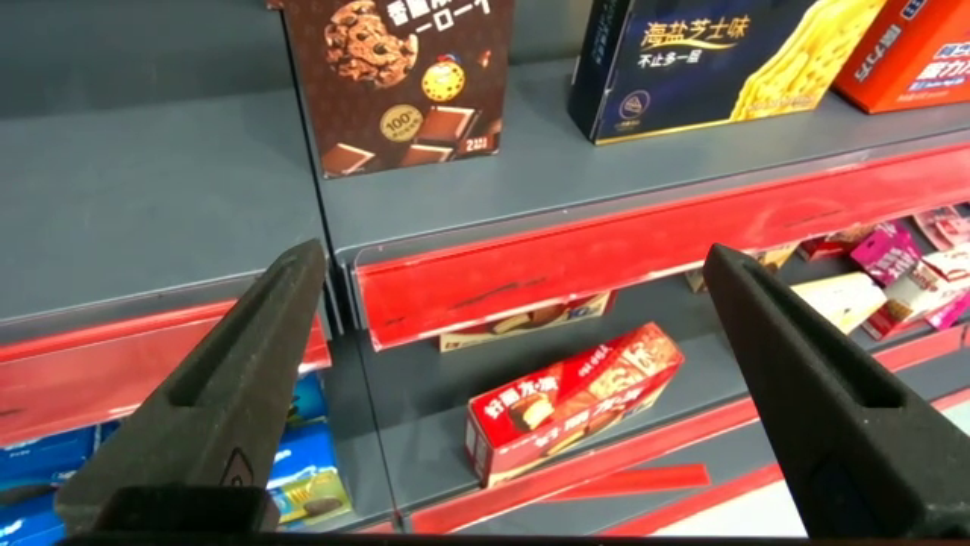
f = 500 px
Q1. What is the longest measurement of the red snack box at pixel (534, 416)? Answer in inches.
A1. Roughly 9 inches at its longest.

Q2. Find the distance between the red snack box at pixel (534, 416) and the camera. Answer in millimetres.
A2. Close to 463 millimetres.

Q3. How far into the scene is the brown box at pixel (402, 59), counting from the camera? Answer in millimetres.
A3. It's roughly 188 millimetres from the lens.

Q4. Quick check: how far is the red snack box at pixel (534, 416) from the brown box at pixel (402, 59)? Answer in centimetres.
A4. About 36 centimetres apart.

